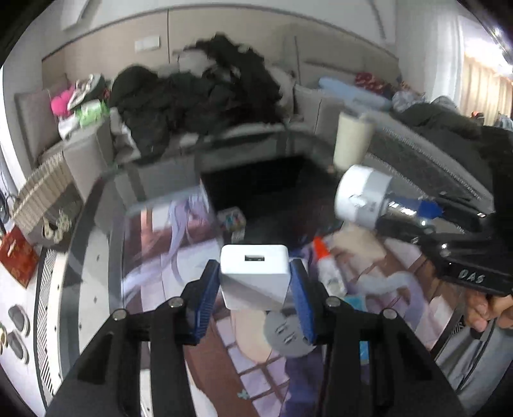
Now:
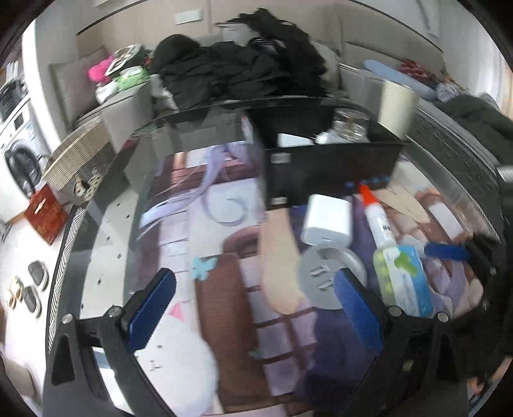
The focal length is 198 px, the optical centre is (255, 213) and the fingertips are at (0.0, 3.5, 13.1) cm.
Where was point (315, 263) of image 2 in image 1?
[279, 322]
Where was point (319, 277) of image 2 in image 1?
[283, 333]
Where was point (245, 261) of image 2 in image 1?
[219, 323]
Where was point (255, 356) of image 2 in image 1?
[243, 396]
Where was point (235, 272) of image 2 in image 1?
[213, 333]
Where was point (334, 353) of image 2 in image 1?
[304, 386]
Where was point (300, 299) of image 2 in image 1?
[270, 350]
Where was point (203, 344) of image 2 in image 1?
[200, 391]
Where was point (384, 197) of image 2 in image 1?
[338, 241]
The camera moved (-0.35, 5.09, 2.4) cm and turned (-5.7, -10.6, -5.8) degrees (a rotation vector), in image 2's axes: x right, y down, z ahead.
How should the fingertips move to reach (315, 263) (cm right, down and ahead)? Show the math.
Match in image 1: (279, 322)
Lens distortion: too large to triangulate
Depth by eye ≈ 14.7 cm
Right of the camera ≈ 4.8 cm
Down from the camera ≈ 4.0 cm
From the fingertips = (right, down, depth) − fingertips = (4.8, 4.0, 14.7) − (0.0, 3.5, 13.1) = (4.8, 0.5, 1.6) cm
Between the fingers? maybe
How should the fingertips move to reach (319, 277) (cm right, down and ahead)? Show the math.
Match in image 1: (283, 333)
Lens distortion: too large to triangulate
Depth by eye ≈ 13.8 cm
Right of the camera ≈ 4.8 cm
Down from the camera ≈ 4.9 cm
From the fingertips = (right, down, depth) − fingertips = (4.8, 4.9, 13.8) − (0.0, 3.5, 13.1) = (4.8, 1.4, 0.7) cm
Between the fingers? maybe
